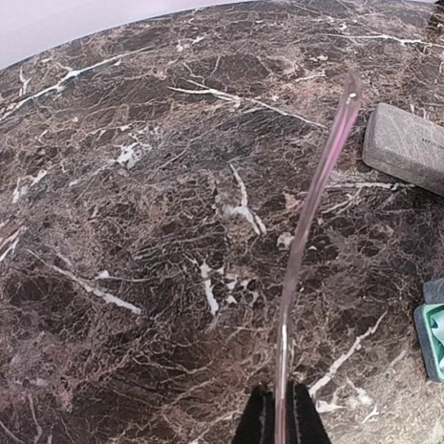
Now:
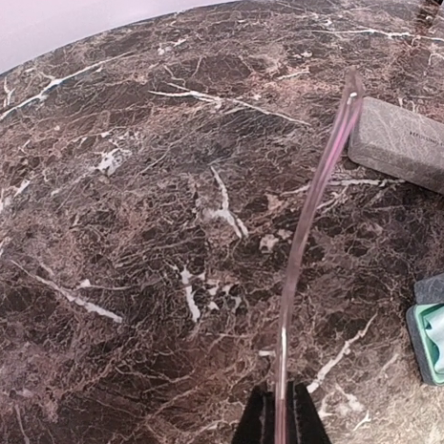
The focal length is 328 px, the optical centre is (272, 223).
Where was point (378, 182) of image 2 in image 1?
[390, 186]
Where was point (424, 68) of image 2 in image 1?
[435, 75]
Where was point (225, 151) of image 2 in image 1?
[244, 149]
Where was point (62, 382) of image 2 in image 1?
[78, 372]
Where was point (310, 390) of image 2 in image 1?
[322, 383]
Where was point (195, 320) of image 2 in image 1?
[213, 313]
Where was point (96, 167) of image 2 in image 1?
[116, 160]
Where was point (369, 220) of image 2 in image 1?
[380, 221]
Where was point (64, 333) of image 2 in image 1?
[81, 323]
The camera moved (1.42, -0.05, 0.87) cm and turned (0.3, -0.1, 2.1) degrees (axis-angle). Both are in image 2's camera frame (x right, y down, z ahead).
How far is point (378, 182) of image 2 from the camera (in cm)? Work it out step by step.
In image 1: (390, 186)
Lens distortion: too large to triangulate
Depth ≈ 28.9 cm
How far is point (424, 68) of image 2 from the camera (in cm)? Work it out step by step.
In image 1: (435, 75)
Lens distortion: too large to triangulate
Depth ≈ 39.7 cm
